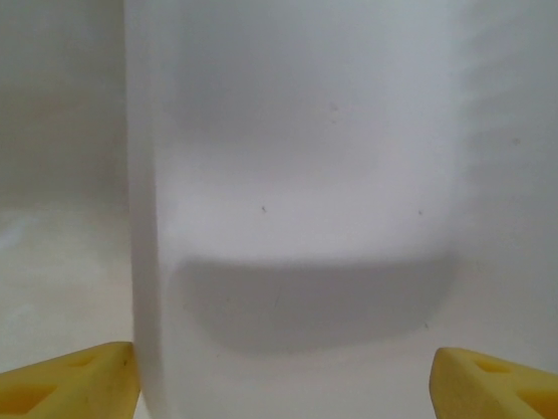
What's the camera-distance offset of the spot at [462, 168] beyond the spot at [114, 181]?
5.1 centimetres

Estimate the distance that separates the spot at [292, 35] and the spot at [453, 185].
10.6 centimetres

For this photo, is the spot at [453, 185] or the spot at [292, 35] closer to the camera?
The spot at [292, 35]

